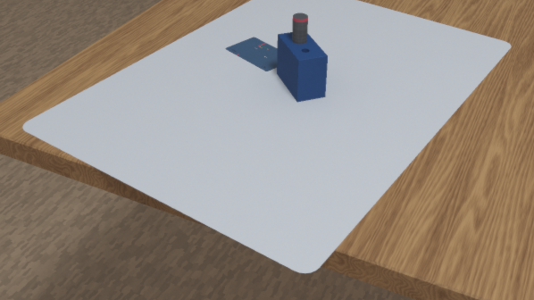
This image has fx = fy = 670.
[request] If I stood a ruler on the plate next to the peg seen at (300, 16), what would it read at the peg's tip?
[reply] approximately 3 centimeters
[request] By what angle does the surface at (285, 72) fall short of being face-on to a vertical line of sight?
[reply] approximately 90°
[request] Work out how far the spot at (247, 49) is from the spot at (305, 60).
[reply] approximately 16 centimeters
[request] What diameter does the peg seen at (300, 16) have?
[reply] approximately 2 centimeters
